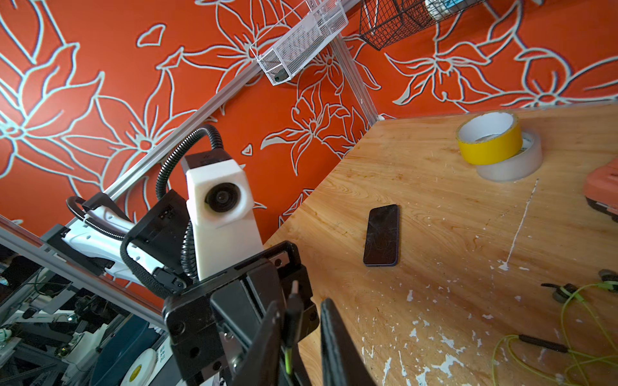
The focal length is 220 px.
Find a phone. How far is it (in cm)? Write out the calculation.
Location: (380, 242)
Opposite edges: (366, 234), (399, 235)
Size in the image = √((399 - 366)² + (235 - 234)²) = 33 px
True size ≈ 7.2 cm
Distance = focal length · true size / size in the image = 220 · 7.2 / 33 = 48.0 cm
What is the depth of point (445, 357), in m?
0.292
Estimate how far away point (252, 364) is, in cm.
6.2
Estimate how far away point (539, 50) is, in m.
0.434
